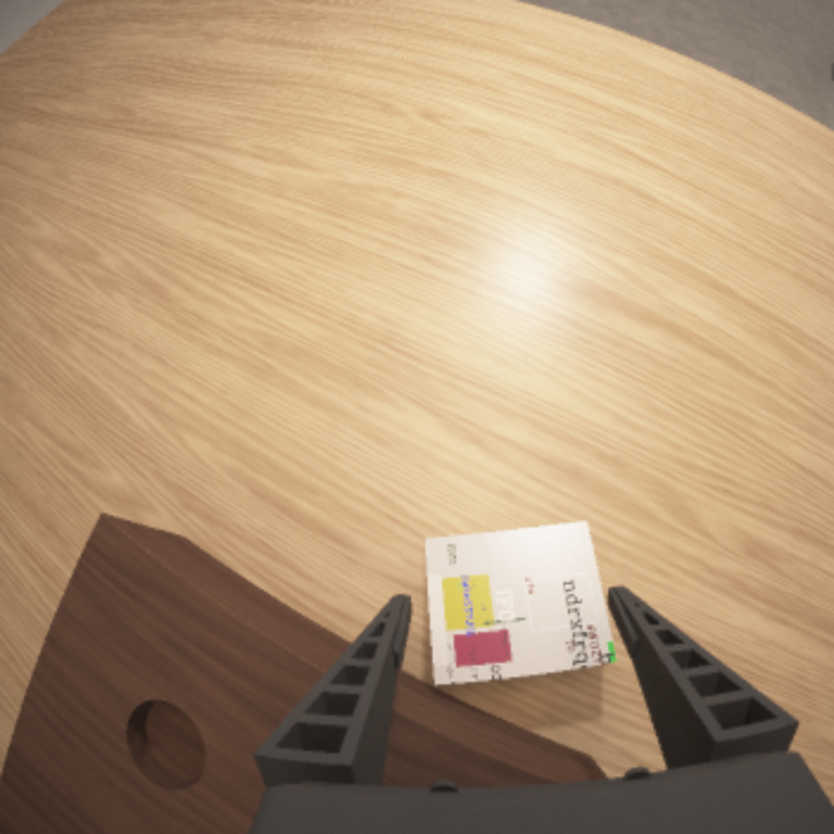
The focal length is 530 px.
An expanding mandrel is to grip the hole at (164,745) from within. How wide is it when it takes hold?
3.4 centimetres
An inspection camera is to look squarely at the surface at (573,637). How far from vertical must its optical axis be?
19 degrees
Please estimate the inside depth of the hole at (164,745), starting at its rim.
1.4 centimetres
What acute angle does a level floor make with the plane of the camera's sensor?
20 degrees
